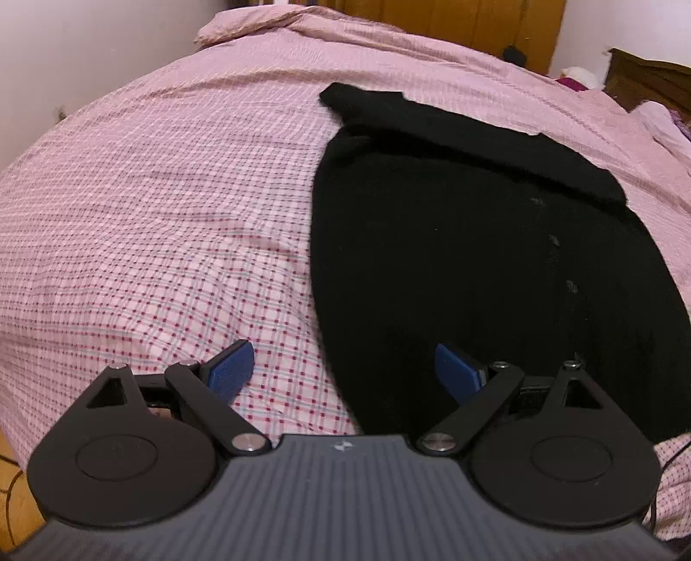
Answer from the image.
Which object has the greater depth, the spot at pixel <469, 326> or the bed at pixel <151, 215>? For the spot at pixel <469, 326> versus the bed at pixel <151, 215>, the deeper object is the bed at pixel <151, 215>.
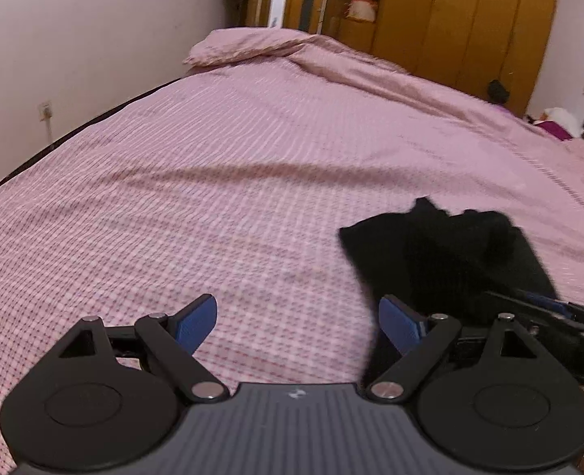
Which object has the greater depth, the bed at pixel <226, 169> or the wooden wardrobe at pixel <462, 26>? For the bed at pixel <226, 169> versus the wooden wardrobe at pixel <462, 26>, the deeper object is the wooden wardrobe.
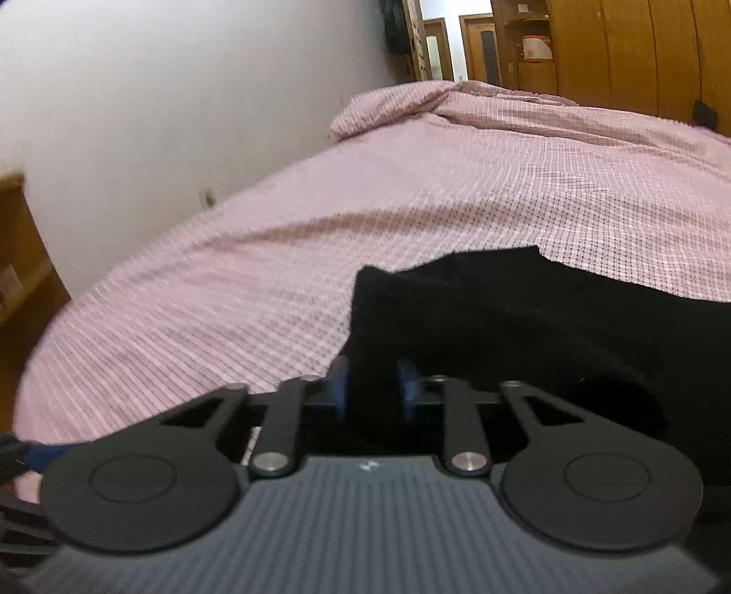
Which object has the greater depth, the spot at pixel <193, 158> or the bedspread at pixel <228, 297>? For the spot at pixel <193, 158> versus the bedspread at pixel <228, 297>, the deeper object is the spot at pixel <193, 158>.
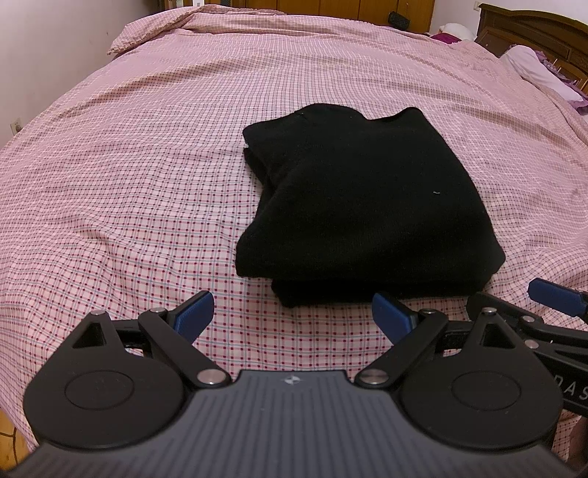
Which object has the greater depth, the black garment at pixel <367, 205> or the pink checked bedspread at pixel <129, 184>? For the black garment at pixel <367, 205> versus the pink checked bedspread at pixel <129, 184>, the deeper object is the pink checked bedspread.
